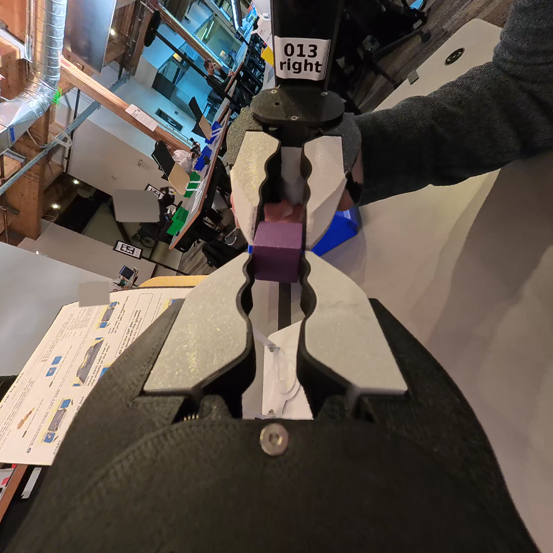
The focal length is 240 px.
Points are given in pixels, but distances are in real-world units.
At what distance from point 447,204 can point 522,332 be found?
0.217 meters

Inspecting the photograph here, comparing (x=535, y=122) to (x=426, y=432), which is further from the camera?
(x=535, y=122)

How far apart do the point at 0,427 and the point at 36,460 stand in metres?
0.131

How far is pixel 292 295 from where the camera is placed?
23.61 inches

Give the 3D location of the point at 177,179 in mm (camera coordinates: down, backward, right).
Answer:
(-1056, -2566, -1077)

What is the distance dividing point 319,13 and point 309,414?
49.7cm

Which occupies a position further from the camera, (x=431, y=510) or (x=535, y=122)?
(x=535, y=122)

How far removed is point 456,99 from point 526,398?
1.050 feet

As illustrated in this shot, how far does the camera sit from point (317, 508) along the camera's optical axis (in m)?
0.040

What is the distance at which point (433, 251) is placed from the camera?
36.9cm

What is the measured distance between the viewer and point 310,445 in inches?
1.89

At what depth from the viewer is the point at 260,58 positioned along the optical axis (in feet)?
15.388

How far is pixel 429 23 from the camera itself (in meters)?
1.783

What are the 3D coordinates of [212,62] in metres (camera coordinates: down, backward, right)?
(-4.323, -4.748, -1.295)

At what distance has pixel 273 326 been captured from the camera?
2.003ft

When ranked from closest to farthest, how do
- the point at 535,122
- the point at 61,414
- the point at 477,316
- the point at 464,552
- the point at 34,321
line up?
1. the point at 464,552
2. the point at 535,122
3. the point at 477,316
4. the point at 61,414
5. the point at 34,321

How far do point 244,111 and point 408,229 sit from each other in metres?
0.353

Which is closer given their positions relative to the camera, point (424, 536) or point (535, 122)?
point (424, 536)

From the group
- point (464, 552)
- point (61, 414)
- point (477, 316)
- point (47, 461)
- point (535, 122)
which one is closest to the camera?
point (464, 552)

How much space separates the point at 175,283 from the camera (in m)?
0.488

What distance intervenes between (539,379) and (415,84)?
64.1cm

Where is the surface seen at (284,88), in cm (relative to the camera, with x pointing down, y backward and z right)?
(-15.4, -19.3, 0.7)

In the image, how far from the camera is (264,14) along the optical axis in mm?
1195
